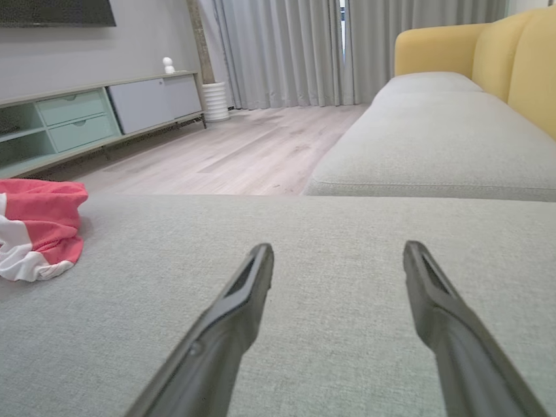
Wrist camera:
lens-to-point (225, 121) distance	3.45m
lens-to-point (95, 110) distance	2.27m
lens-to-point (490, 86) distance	1.52m
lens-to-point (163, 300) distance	0.29m
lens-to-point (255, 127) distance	3.03m
